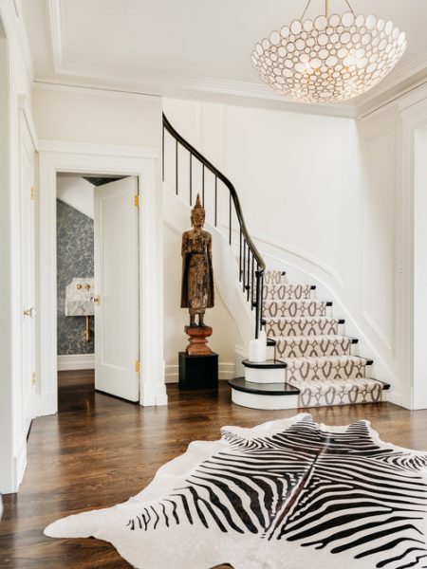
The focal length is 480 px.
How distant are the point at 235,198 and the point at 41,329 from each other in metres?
2.57

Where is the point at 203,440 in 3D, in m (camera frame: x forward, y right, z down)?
(3.40, -0.07, 1.10)

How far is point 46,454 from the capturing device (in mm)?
3186

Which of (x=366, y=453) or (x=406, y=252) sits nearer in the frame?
(x=366, y=453)

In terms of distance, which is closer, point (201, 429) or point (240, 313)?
point (201, 429)

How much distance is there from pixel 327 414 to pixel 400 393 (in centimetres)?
86

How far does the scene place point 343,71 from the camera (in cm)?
264

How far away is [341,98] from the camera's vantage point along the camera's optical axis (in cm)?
295

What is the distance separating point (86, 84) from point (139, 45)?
0.75m

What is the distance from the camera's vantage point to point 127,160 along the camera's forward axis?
14.5 feet

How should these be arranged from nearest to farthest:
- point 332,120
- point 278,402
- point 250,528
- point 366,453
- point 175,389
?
point 250,528 < point 366,453 < point 278,402 < point 175,389 < point 332,120

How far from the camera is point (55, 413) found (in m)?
4.17

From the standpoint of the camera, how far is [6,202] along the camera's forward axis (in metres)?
2.61

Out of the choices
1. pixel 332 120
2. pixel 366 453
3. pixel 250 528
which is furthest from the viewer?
pixel 332 120

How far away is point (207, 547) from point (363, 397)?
115 inches

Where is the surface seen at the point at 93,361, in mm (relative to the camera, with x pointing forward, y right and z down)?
(6383, -1581, 1018)

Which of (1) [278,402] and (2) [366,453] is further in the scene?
(1) [278,402]

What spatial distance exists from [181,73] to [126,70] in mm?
472

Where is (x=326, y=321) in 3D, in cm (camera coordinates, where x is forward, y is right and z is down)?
(550, 129, 41)

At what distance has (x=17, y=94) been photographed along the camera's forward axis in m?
2.96

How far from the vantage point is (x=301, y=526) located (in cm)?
219

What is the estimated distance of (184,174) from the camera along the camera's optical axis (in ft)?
20.4

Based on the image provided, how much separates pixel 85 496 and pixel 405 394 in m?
3.08
